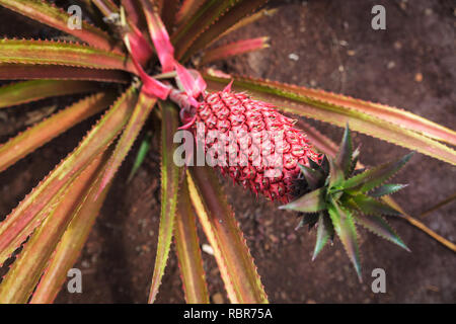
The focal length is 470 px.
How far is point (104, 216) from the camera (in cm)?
74.9
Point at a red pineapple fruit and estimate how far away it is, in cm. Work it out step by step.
Location: (297, 169)
Opposite edges: (183, 110), (406, 248)
Apparent size = sqrt((406 - 183)^2 + (248 - 110)^2) = 262 px
Physical size: about 26.1 cm
Distance from the camera = focal length * physical size / apparent size = 470 * 26.1 / 262 = 46.8 cm
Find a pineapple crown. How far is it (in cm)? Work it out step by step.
Location: (347, 200)
Opposite edges: (312, 259), (359, 152)
Apparent size = sqrt((359 - 312)^2 + (259 - 152)^2) = 117 px
Physical size: about 10.4 cm
Distance from the camera = focal length * physical size / apparent size = 470 * 10.4 / 117 = 41.8 cm
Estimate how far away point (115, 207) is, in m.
0.755
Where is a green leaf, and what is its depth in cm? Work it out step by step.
Location: (165, 192)
Opposite edges: (151, 302), (171, 103)
Apparent size = sqrt((171 - 151)^2 + (302 - 103)^2) = 200 px
Physical size: about 23.4 cm
Distance from the camera = focal length * physical size / apparent size = 470 * 23.4 / 200 = 55.0 cm
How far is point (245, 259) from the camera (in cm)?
52.1
